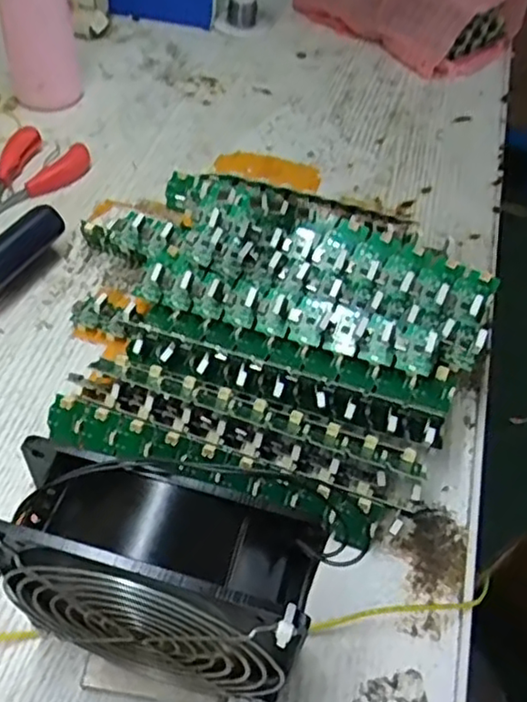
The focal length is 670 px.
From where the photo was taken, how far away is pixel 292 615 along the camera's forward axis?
211 mm

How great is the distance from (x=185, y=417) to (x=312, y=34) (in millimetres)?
513

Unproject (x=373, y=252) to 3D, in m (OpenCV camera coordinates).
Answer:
(0.070, -0.062, 0.429)

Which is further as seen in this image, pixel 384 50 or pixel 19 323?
pixel 384 50

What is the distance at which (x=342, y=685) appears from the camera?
1.033ft

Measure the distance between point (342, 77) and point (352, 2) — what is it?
91 millimetres

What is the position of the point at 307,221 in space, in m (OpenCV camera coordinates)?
(0.028, -0.084, 0.439)

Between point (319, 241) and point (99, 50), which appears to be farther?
point (99, 50)

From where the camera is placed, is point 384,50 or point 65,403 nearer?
point 65,403

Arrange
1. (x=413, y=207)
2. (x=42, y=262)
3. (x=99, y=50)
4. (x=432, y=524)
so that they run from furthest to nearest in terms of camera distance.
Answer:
(x=99, y=50), (x=413, y=207), (x=42, y=262), (x=432, y=524)

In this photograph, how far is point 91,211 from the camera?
0.532 meters

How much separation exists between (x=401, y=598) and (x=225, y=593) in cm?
16.4

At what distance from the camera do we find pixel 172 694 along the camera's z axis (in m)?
0.300

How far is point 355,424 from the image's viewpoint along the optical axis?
1.267 ft

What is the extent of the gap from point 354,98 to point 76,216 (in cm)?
30.2

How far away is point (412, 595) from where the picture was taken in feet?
1.140

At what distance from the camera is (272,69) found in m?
0.686

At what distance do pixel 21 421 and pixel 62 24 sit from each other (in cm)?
38.1

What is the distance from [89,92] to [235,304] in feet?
1.132

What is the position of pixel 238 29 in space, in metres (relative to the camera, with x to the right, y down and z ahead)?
(-0.028, -0.347, 0.731)

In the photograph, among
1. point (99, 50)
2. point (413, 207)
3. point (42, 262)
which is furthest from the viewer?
point (99, 50)

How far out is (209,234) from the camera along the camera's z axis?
0.435 metres

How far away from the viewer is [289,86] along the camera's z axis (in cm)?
66.8
